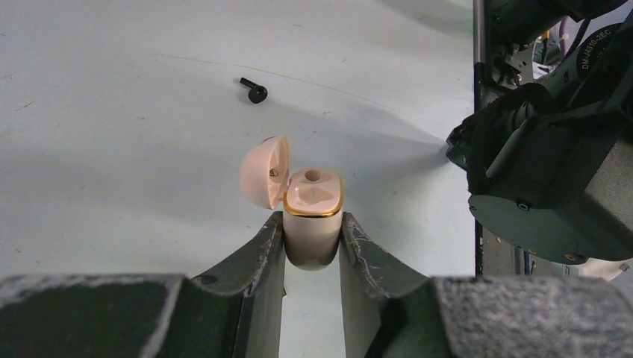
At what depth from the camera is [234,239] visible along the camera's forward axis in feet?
0.883

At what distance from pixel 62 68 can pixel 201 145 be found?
12.9cm

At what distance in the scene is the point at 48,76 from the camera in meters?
0.261

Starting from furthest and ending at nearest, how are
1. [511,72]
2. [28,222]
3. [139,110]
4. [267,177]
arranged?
[511,72], [139,110], [28,222], [267,177]

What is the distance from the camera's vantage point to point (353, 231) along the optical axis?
12.0 cm

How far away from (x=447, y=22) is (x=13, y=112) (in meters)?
0.472

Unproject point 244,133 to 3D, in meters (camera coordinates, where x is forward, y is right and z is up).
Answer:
(0.297, -0.069, 0.042)

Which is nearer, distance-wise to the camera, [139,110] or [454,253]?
[139,110]

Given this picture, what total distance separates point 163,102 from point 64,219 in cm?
12.0

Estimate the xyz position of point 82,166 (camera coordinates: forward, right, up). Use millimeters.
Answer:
(250, -186, 10)

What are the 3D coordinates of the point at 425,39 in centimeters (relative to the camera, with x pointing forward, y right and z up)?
(40.3, 13.4, 17.7)

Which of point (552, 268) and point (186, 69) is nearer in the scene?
point (186, 69)

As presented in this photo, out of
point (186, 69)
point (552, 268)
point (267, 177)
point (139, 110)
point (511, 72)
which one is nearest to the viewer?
point (267, 177)

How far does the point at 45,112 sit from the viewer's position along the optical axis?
0.831ft

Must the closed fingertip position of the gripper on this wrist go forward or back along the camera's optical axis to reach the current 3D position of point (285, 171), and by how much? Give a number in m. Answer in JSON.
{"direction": "back", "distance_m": 0.021}

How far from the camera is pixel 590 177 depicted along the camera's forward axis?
124 mm

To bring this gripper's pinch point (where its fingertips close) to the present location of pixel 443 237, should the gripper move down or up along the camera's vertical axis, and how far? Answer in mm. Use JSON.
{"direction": "down", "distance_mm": 41}

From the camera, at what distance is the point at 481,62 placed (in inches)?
16.47

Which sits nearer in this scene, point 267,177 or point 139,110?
point 267,177

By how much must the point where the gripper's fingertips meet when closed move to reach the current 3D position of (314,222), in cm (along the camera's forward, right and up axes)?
(-3.7, 0.0, 0.4)

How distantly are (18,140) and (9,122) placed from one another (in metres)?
0.016

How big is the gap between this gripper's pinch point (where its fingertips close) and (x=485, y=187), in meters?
0.086

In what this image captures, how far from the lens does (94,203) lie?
246mm

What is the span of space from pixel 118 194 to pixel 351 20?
0.304 meters

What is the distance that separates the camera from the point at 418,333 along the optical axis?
0.148 feet

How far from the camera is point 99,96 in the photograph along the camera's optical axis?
0.268 meters

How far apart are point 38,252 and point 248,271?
0.234 meters
